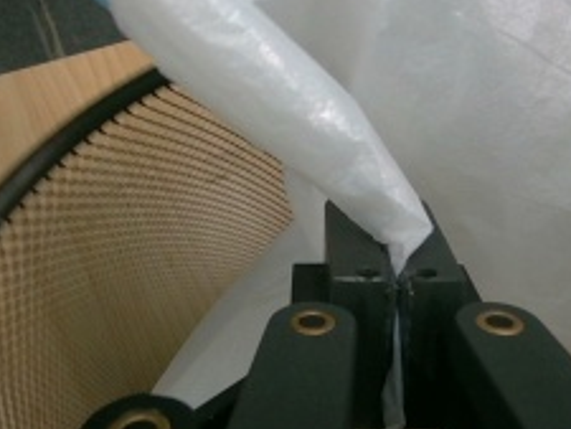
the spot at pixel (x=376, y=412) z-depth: 8 cm
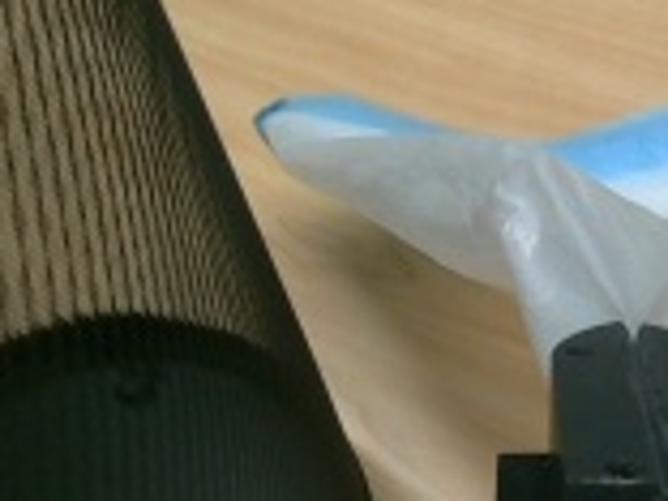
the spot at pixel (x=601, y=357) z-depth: 11 cm
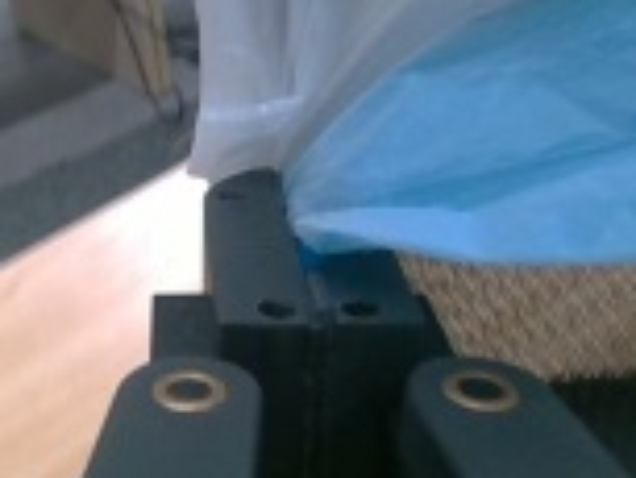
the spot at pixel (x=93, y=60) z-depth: 190 cm
